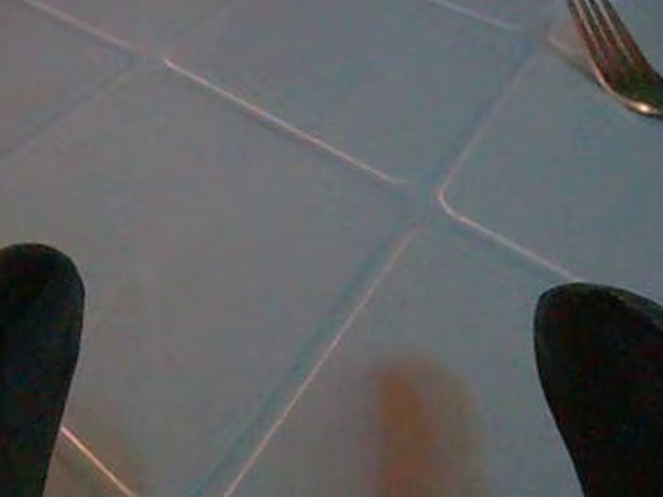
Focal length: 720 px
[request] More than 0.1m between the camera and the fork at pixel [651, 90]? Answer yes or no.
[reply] Yes.
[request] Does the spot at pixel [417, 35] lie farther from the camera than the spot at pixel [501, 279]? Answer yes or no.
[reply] Yes.
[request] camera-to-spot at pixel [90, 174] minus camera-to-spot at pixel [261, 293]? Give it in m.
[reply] 0.026m.
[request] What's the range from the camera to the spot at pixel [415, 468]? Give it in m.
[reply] 0.133m.
